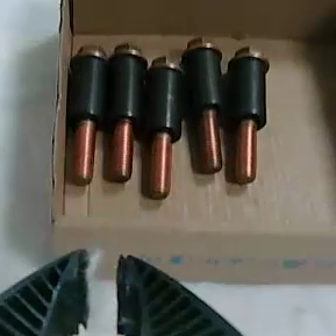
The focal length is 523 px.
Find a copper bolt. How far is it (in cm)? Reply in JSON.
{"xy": [80, 152], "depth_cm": 24.2}
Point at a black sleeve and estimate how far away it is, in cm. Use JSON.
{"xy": [86, 91], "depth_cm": 25.1}
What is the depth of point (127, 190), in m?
0.246
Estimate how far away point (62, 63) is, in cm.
23.3
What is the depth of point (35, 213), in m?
0.238
